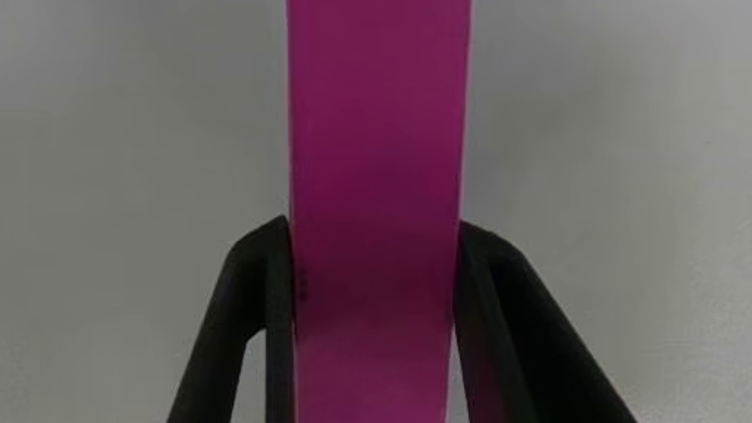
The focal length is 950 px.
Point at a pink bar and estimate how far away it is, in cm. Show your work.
Position in the image: (378, 210)
Edge pixels: (290, 222), (460, 222)
Apparent span = 460 - 290 = 170 px
Physical span ≈ 2.0 cm
Depth = focal length · physical span / apparent span = 950 · 2.0 / 170 = 11.2 cm
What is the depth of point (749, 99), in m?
0.139
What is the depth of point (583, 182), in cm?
14.1
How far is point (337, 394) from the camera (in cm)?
12.3
